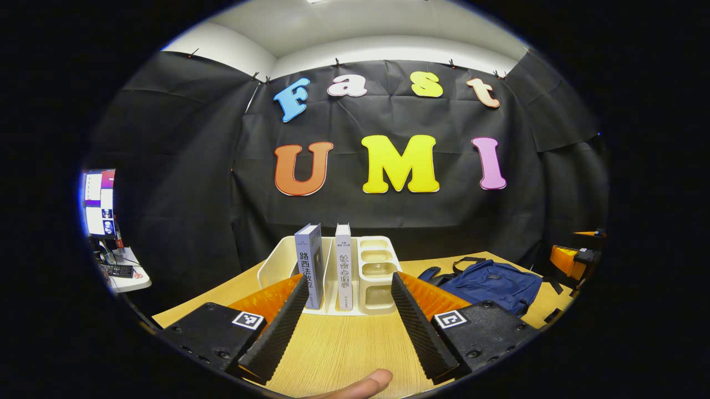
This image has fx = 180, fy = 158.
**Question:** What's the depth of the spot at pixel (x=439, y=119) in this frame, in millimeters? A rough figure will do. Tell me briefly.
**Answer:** It's about 700mm away.

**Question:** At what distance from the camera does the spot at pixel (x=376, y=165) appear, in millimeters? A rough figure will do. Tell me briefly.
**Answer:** I'd say 741mm.

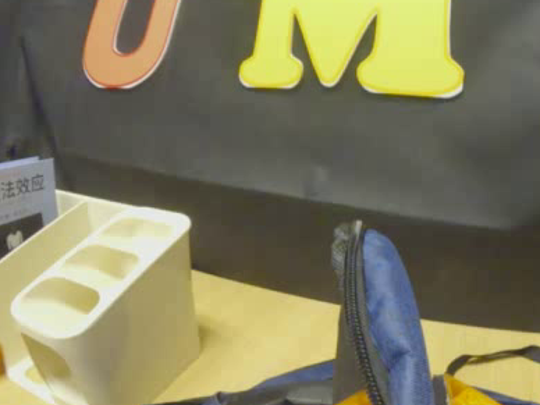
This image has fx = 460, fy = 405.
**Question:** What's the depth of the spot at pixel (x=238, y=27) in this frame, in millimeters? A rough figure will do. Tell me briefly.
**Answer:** It's about 696mm away.

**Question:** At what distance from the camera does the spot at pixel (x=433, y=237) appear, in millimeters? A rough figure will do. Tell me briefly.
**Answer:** I'd say 567mm.

